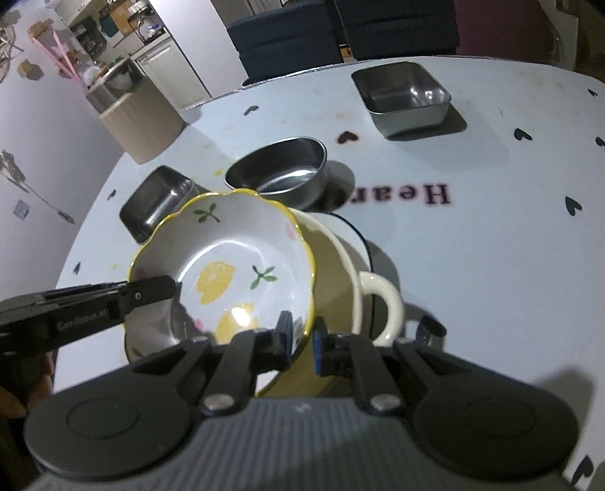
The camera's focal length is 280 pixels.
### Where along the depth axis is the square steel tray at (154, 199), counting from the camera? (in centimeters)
37 centimeters.

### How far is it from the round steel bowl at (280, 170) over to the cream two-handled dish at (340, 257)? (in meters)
0.19 meters.

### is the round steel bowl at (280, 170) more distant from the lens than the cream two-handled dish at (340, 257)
Yes.

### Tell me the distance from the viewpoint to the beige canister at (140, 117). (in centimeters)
42 centimeters.

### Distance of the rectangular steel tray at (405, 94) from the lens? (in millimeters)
336 millimeters.

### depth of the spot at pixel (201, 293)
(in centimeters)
19 centimeters.

